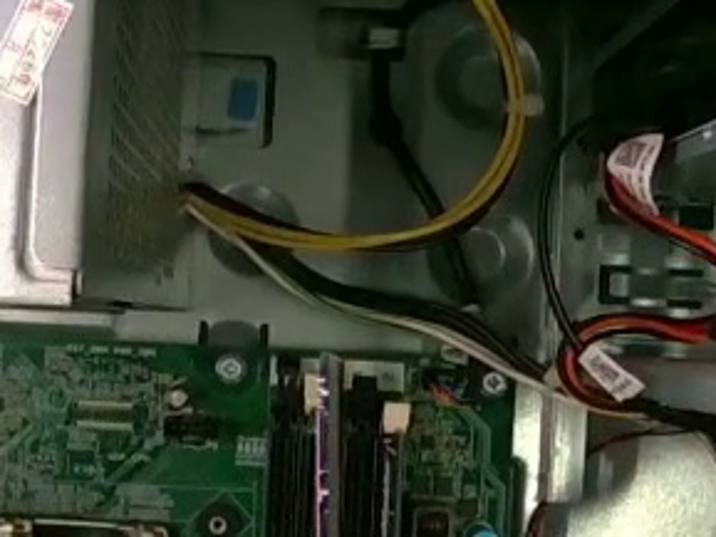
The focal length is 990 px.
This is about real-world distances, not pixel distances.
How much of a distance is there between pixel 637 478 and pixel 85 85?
0.215 m

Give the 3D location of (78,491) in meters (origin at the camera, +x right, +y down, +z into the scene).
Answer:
(-0.077, 0.062, 0.263)

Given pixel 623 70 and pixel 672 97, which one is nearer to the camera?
pixel 672 97

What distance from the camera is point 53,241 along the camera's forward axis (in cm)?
12.8

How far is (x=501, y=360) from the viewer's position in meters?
0.267

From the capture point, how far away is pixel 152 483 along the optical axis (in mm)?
265

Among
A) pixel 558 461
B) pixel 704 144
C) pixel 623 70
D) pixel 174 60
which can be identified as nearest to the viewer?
pixel 704 144

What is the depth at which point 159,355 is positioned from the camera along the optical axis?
26.8cm

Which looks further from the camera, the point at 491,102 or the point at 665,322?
the point at 491,102

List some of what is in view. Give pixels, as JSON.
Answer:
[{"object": "yellow wire", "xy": [504, 159]}]

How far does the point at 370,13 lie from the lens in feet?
0.942

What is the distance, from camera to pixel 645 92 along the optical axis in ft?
0.770

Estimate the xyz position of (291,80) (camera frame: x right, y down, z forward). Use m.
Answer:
(-0.020, -0.054, 0.285)

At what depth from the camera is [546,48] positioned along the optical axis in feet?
0.941

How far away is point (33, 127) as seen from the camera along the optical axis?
0.422ft

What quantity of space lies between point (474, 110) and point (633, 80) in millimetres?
52

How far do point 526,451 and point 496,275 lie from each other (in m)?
0.050

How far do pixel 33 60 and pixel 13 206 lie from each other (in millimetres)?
20
